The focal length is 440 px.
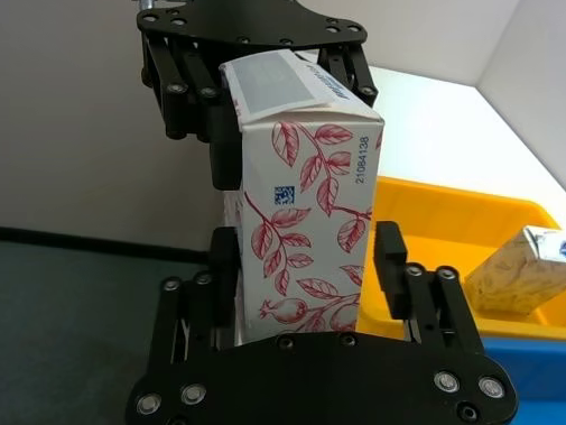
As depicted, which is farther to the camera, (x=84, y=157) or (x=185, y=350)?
(x=84, y=157)

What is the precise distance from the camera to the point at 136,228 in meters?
1.166

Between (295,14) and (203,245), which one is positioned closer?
(295,14)

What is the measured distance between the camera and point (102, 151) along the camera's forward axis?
1002mm

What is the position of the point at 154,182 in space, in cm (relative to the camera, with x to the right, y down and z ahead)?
(-30.8, -7.4, 106.3)

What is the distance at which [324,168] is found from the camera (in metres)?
0.119

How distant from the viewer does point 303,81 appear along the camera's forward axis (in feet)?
0.419

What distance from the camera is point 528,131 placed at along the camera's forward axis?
2.377 ft

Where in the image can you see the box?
(307, 228)

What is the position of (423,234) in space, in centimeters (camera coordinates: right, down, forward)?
(15.6, 2.5, 48.8)

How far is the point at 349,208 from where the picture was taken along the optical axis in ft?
0.409

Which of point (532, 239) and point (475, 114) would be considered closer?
point (532, 239)

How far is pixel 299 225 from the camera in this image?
0.126 meters

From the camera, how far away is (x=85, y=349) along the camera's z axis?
3.304 ft

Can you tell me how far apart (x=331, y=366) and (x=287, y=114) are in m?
0.067

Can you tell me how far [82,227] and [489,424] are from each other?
3.953ft

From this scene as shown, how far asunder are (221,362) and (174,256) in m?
1.146

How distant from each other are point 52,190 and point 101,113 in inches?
10.73
